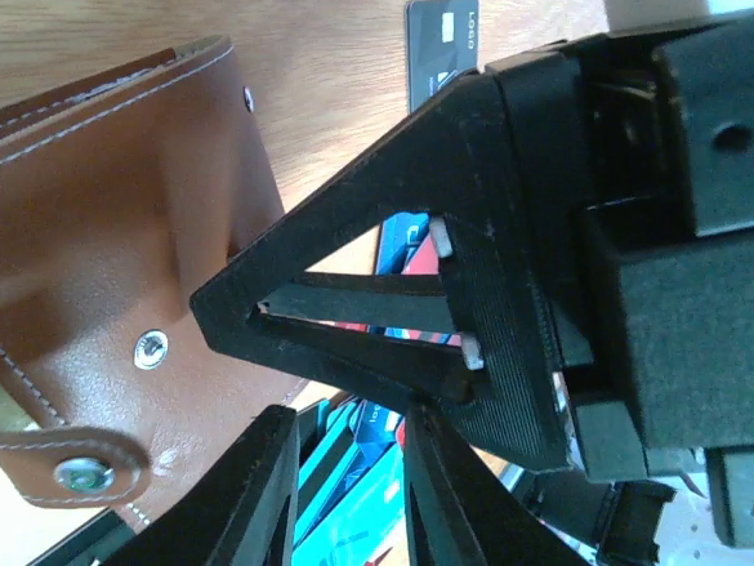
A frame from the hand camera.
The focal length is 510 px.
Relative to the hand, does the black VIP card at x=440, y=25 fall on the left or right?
Should be right.
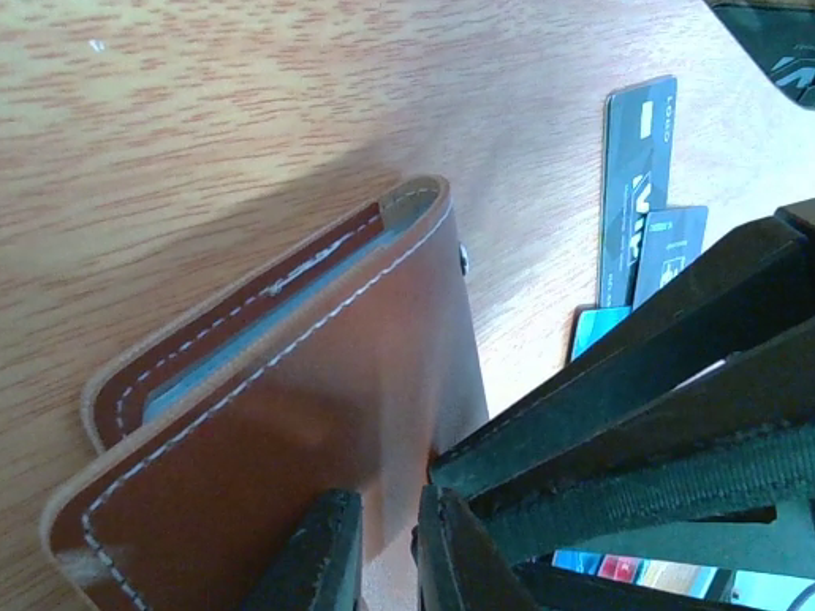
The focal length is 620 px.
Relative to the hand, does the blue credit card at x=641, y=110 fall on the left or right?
Should be right.
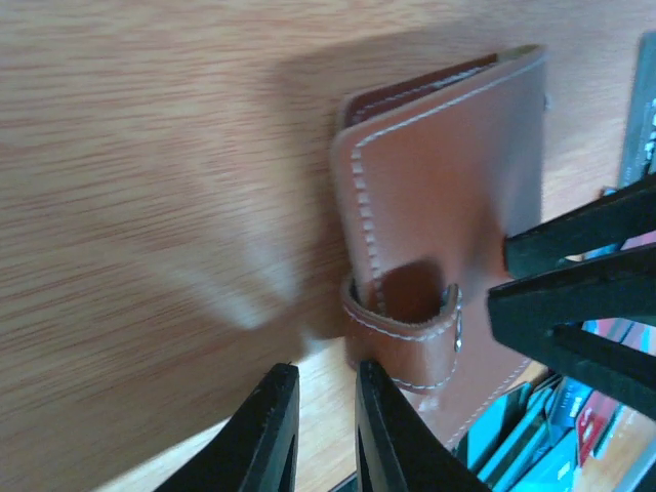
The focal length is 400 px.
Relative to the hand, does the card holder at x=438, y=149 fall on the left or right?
Should be right.
